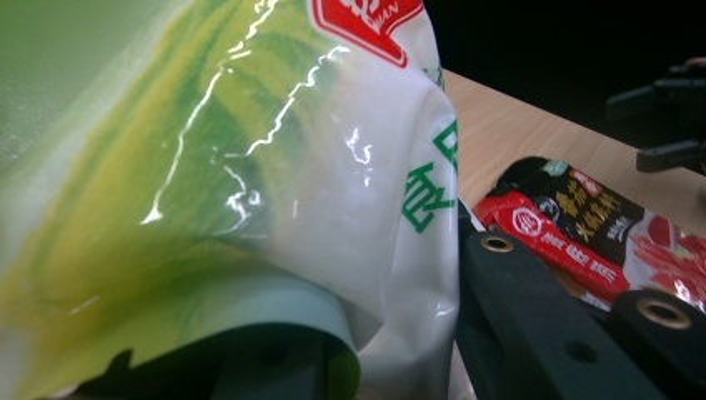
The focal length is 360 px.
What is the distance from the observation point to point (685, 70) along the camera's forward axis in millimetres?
346

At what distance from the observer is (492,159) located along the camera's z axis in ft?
1.405

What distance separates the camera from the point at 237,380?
0.166ft

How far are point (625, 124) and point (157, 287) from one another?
621 millimetres

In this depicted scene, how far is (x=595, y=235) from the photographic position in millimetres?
318

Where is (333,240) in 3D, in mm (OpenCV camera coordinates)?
(-3, 8, 67)

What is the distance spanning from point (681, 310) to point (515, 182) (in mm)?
324

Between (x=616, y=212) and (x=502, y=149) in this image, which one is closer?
(x=616, y=212)

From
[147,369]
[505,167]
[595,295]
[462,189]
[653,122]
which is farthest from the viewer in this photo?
[653,122]

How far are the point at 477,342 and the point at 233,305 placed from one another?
0.049m

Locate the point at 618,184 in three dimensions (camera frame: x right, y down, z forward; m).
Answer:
(0.309, -0.017, 0.413)

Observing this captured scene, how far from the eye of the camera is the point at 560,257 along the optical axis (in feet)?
0.946

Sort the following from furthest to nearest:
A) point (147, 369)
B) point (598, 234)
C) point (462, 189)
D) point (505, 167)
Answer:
point (505, 167), point (462, 189), point (598, 234), point (147, 369)

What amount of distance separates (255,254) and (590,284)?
0.298m

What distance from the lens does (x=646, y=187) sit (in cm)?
41.5

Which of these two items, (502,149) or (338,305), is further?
(502,149)

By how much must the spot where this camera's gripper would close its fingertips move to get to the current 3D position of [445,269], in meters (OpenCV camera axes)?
(0.009, 0.008, -0.035)

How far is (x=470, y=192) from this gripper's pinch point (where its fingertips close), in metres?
0.292

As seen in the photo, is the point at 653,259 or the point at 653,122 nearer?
the point at 653,259

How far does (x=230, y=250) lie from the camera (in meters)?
0.061

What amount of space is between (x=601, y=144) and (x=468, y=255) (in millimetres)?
509

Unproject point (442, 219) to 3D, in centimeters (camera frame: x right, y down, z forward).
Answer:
(2.0, 0.4, 7.9)

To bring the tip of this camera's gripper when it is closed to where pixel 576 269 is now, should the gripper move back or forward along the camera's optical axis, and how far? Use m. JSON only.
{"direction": "forward", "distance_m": 0.168}

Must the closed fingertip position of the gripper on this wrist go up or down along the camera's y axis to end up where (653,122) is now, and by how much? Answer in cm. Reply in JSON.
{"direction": "up", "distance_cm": 10.8}

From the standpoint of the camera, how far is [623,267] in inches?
11.37

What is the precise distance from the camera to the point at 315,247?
65 mm

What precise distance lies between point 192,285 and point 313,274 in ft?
0.068
